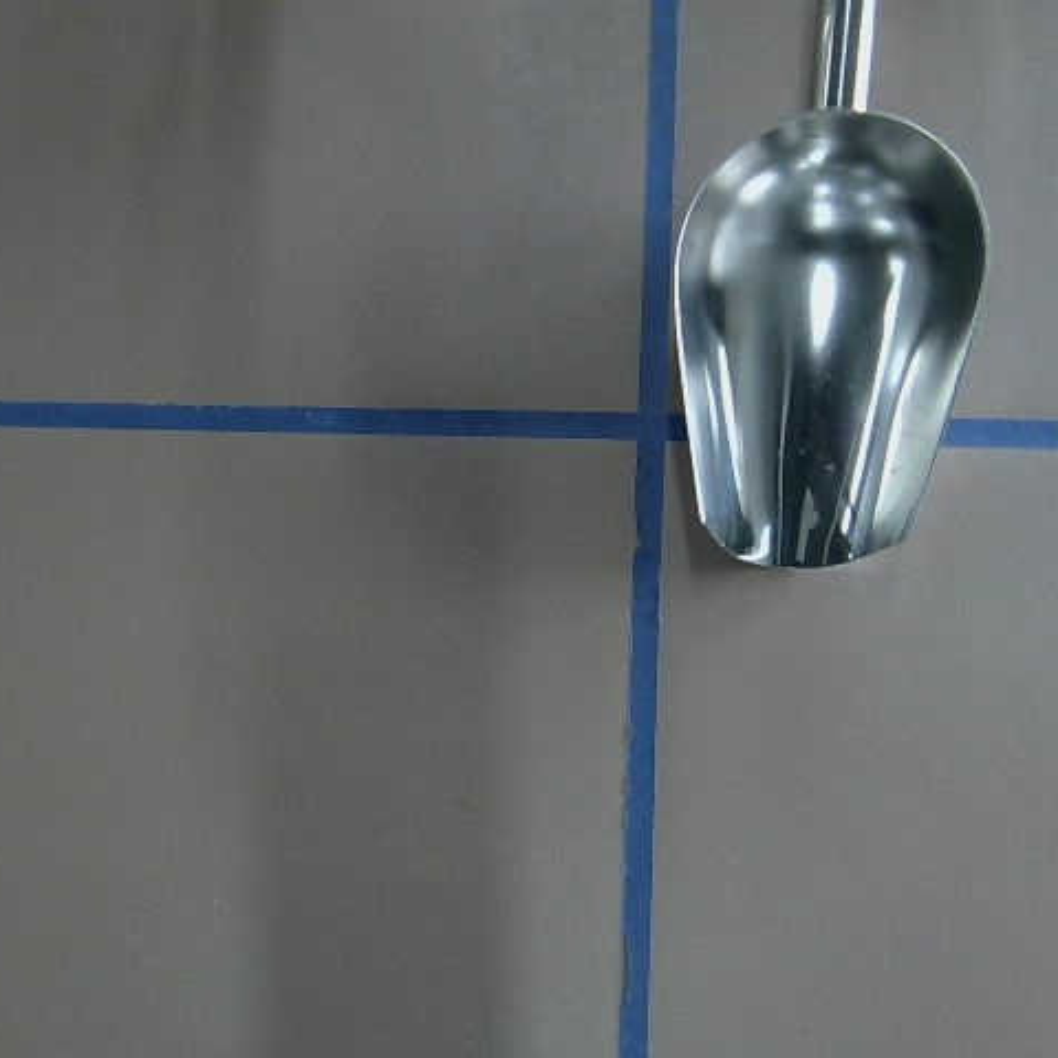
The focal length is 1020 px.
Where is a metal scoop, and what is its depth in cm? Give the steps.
Pixel: (829, 331)
Endpoints: (673, 284), (981, 284)
Span in pixels = 981 - 673 = 308 px
True span ~ 9.7 cm
Distance = focal length * true span / span in pixels = 1020 * 9.7 / 308 = 32.1 cm
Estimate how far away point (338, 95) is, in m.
0.393
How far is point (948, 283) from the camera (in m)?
0.328
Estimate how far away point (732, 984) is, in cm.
35.2
